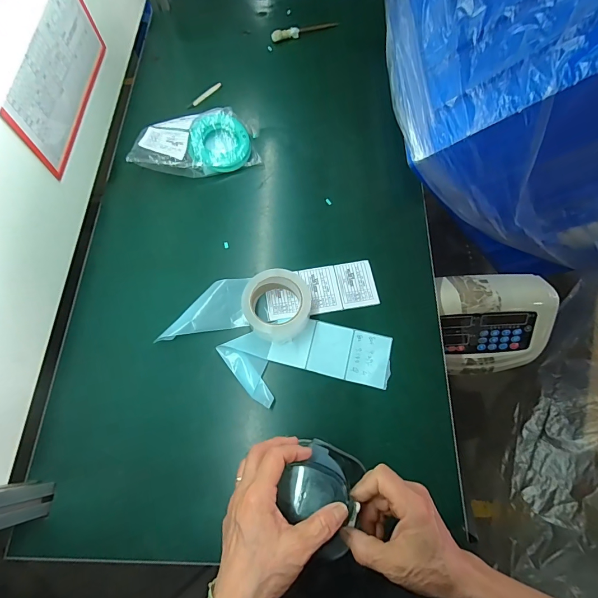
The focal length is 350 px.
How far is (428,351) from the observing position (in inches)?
21.72

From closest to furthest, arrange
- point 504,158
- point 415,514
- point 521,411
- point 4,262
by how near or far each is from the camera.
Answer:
point 415,514 → point 4,262 → point 504,158 → point 521,411

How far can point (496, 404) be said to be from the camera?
1173 mm

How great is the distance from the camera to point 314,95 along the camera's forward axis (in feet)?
2.508

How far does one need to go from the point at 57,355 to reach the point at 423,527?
54.4 centimetres

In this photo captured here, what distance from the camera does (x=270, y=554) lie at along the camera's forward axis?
269mm

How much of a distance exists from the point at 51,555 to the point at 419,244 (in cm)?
68.5

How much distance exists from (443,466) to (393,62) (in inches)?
27.33

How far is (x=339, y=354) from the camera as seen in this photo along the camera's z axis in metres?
0.552

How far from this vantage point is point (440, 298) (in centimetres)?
60.4

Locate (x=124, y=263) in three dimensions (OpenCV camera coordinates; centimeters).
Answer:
(-29.7, -6.0, 60.2)

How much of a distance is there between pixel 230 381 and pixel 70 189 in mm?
395

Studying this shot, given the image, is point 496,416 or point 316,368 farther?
point 496,416

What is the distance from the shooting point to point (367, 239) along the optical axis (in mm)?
620

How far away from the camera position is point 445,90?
1.905ft

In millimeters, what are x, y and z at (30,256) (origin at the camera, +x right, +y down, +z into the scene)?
(-370, -58, 488)

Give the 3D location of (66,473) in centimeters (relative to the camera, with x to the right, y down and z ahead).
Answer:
(-32.1, 24.2, 48.9)

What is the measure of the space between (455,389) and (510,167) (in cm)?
87.9

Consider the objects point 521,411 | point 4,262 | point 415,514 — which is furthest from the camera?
point 521,411

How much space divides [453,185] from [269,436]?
515 mm

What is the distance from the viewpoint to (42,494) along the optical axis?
0.450 m

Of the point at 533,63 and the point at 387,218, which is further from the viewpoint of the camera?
the point at 387,218
